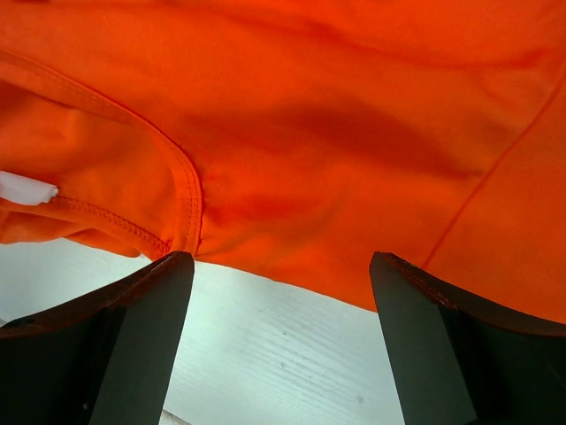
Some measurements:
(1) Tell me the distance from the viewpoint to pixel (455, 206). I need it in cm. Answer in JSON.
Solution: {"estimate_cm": 17.3}
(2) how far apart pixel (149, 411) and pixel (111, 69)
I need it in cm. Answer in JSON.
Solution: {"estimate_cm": 15.5}
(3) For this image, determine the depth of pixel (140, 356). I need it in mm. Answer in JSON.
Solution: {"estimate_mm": 98}
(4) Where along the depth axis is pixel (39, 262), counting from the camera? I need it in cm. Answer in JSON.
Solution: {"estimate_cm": 24.3}
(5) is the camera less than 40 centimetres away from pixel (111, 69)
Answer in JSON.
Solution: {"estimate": true}
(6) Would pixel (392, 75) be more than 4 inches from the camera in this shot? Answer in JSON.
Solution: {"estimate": true}
